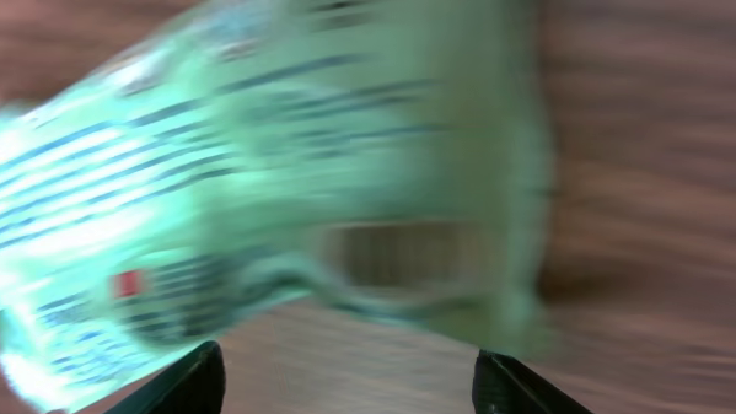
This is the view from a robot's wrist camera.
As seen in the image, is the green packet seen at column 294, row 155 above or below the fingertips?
The green packet seen at column 294, row 155 appears above the fingertips in the image.

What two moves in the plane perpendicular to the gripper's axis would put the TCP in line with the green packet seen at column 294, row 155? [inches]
It's 0.4 in to the left and 1.9 in up.

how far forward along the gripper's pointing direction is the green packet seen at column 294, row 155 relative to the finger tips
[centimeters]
Close to 1.0 cm.

